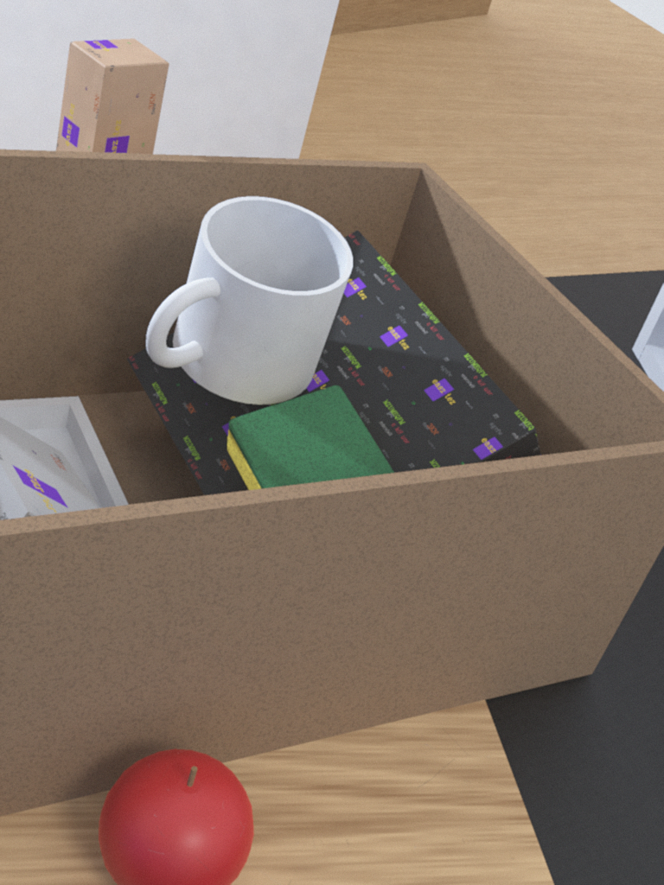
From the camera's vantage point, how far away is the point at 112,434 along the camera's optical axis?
760mm

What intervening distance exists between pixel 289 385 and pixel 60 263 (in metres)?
0.169

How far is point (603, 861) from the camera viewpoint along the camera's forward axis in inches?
23.52

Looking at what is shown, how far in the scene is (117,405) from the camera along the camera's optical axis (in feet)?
2.573

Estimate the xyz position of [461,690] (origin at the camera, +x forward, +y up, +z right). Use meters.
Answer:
(0.645, -0.132, 0.069)

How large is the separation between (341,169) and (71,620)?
1.290 feet

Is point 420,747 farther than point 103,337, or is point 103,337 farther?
point 103,337

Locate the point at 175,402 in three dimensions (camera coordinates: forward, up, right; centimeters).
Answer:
(69.6, 2.3, -9.0)

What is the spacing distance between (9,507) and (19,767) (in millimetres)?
111

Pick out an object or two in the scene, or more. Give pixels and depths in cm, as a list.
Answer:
- mug (248,317): 60.7 cm

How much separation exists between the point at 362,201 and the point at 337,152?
2983 mm

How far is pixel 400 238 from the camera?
81.8 centimetres

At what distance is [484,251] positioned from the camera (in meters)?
0.740

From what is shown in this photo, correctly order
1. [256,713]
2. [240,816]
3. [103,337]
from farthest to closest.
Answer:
[103,337] > [256,713] > [240,816]

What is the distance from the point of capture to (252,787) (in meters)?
0.577

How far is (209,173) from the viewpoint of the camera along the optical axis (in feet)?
2.363

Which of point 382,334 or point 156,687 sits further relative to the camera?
point 382,334

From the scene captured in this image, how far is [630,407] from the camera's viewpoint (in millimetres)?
644
